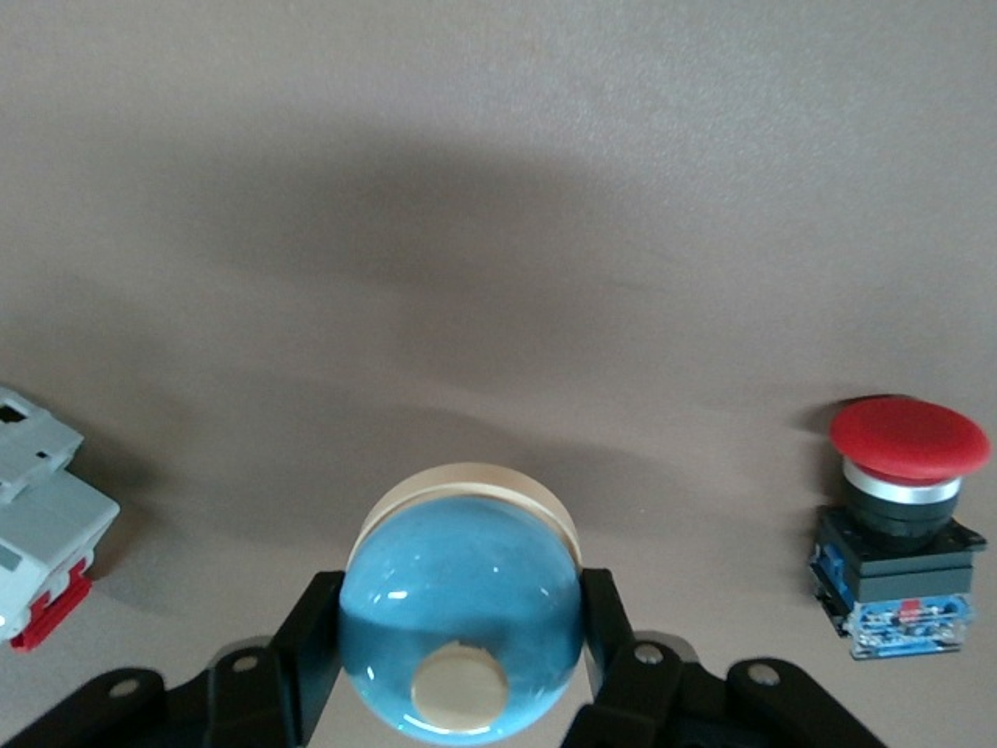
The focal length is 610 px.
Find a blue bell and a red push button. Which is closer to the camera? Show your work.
Blue bell: at (460, 616), depth ≈ 12.4 cm
Red push button: at (904, 522), depth ≈ 16.9 cm
Compare the depths: 12.4 < 16.9
Closer: blue bell
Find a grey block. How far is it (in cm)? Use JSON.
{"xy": [39, 522], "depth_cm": 18.5}
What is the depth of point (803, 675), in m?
0.105
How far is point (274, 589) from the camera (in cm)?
22.0
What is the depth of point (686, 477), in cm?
19.6
